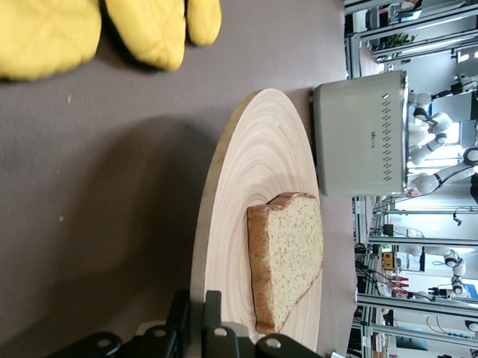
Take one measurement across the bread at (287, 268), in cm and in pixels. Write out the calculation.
Real size ≈ 11.0 cm
Opposite edges: (282, 194), (290, 312)
Size in the image = √((290 − 282)² + (312 − 194)²) = 118 px
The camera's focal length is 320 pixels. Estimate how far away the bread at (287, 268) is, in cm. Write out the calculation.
Depth = focal length × real size ÷ size in the image = 320 × 11.0 ÷ 118 = 29.8 cm
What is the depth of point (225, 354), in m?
0.105
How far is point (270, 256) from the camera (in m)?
0.260
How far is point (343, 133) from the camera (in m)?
0.646
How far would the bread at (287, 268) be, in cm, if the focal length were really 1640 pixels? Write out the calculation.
Depth = focal length × real size ÷ size in the image = 1640 × 11.0 ÷ 118 = 152.9 cm
